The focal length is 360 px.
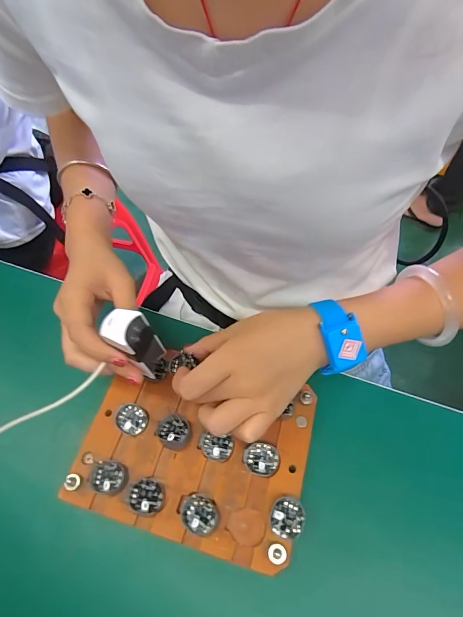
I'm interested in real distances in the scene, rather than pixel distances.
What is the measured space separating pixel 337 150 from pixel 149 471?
0.277 meters

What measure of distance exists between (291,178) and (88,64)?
0.130m

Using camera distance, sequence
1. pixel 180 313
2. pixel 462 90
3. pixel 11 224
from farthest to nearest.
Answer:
pixel 11 224
pixel 180 313
pixel 462 90

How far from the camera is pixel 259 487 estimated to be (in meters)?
0.291

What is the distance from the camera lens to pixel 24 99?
26.9 centimetres

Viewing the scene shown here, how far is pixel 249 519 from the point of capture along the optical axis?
28.1 cm

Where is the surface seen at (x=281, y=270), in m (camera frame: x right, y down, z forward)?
(0.038, -0.028, 0.267)

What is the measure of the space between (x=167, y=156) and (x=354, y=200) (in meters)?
0.111

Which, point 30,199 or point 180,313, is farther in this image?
point 30,199

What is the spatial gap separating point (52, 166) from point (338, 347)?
0.709m

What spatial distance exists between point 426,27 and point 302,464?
290mm

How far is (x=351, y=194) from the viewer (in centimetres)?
19.3

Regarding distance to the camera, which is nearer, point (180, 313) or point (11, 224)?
point (180, 313)

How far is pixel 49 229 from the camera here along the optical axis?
2.295 ft

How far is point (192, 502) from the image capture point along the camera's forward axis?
11.14 inches

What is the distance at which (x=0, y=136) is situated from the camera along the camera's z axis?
587mm

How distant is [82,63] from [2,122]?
0.514m

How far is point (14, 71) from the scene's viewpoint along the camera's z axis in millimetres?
249

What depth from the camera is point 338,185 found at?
0.190 m

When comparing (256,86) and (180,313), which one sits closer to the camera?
(256,86)

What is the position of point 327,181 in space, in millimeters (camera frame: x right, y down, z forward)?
(51, -68, 190)

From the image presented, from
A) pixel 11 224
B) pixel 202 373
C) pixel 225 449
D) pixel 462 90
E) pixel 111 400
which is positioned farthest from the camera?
pixel 11 224

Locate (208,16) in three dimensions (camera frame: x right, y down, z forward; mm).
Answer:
(-11, -137, 166)
